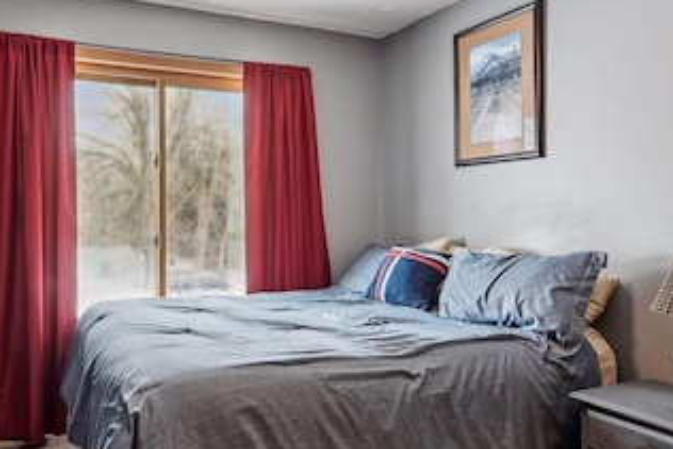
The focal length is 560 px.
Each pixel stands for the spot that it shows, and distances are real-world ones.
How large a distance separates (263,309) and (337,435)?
1.19 meters

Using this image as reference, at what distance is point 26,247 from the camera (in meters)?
2.95

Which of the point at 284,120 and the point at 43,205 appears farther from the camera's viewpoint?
the point at 284,120

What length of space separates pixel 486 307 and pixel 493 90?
1385 mm

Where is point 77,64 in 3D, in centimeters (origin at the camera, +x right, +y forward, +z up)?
(-164, 332, 100)

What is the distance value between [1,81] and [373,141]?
261cm

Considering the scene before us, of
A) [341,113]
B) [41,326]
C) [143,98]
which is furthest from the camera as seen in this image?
[341,113]

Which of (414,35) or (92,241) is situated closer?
(92,241)

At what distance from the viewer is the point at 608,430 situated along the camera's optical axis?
83.8 inches

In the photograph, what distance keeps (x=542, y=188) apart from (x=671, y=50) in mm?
853

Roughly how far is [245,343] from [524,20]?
2.36 m

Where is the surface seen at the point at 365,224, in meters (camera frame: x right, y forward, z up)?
(0.18, 4.34, 0.00)

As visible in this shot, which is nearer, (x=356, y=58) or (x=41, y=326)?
(x=41, y=326)

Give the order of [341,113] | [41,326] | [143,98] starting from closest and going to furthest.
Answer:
[41,326] → [143,98] → [341,113]

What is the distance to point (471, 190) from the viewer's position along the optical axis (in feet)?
12.0

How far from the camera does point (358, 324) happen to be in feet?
8.60

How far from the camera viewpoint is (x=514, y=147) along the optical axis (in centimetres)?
334

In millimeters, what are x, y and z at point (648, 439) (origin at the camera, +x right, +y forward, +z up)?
(983, 2008, -699)

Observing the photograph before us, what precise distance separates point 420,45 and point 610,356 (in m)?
2.36

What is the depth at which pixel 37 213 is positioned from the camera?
2.99 meters

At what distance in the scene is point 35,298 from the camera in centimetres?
294

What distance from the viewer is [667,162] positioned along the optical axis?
266 centimetres

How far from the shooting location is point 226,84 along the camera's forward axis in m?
3.85
